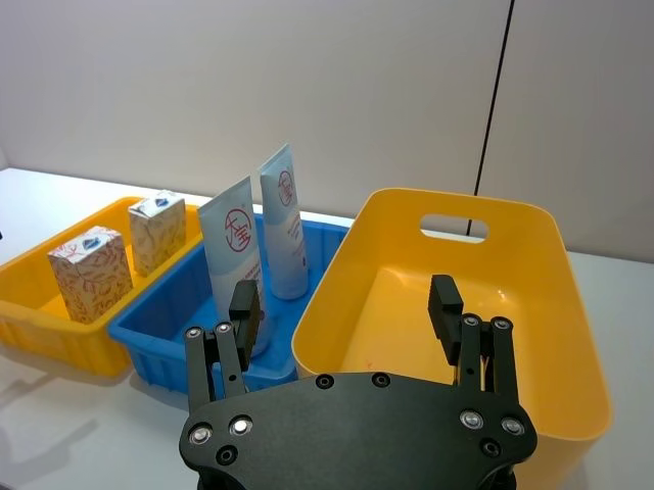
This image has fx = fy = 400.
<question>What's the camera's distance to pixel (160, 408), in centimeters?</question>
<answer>In this image, the depth of pixel (160, 408) is roughly 36.7 cm.</answer>
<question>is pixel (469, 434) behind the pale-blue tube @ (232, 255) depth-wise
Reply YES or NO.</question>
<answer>NO</answer>
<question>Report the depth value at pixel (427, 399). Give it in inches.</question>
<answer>The range from the camera to pixel (427, 399) is 4.6 in.</answer>
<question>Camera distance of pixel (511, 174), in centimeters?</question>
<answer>In camera coordinates, pixel (511, 174) has a depth of 57.3 cm.</answer>
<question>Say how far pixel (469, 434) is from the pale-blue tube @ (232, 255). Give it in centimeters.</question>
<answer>A string stretched from pixel (469, 434) to the pale-blue tube @ (232, 255) would measure 27.2 cm.</answer>
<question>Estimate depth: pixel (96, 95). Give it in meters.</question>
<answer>The estimated depth of pixel (96, 95) from the camera is 0.708 m.</answer>
